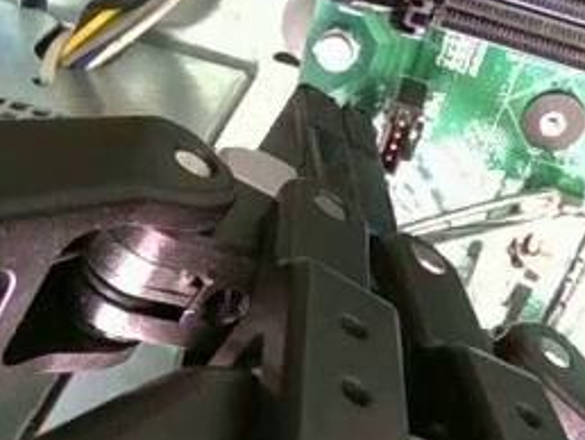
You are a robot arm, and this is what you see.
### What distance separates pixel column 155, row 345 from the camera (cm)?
12.6

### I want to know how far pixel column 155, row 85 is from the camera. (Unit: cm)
18.3

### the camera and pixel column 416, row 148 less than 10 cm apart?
No

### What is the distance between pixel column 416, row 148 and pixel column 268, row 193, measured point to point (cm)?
5.6

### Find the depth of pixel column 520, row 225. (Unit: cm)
18.8

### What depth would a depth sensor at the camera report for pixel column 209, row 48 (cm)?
19.5

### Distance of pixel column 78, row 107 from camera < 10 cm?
No

